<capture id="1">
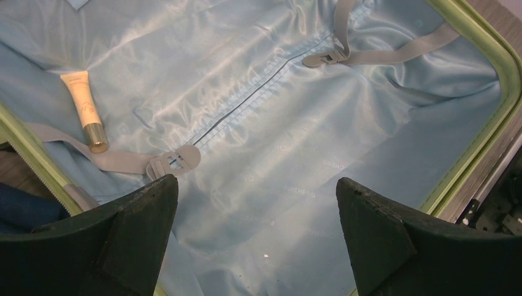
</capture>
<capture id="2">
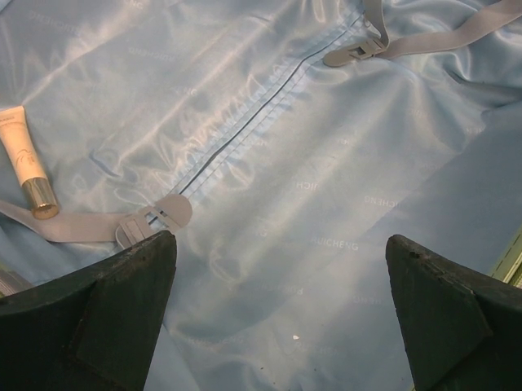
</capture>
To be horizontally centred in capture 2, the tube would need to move right.
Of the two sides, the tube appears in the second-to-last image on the left.
